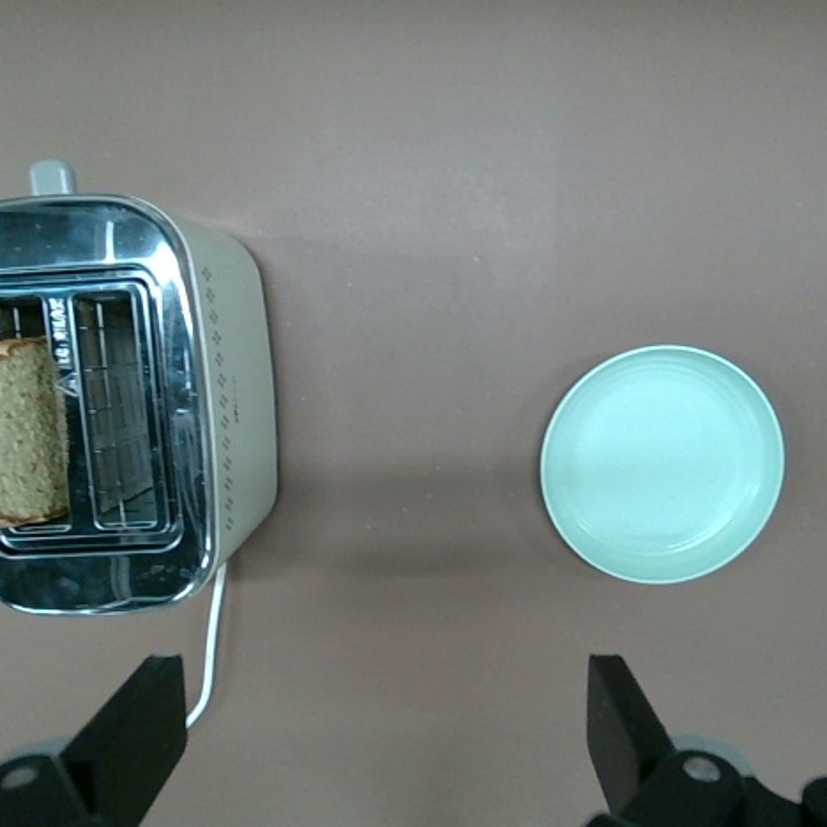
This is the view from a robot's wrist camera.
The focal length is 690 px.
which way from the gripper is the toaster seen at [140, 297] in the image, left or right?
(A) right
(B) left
B
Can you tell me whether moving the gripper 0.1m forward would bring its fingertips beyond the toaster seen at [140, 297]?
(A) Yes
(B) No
B
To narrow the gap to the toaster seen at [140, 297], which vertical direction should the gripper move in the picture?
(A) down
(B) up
B
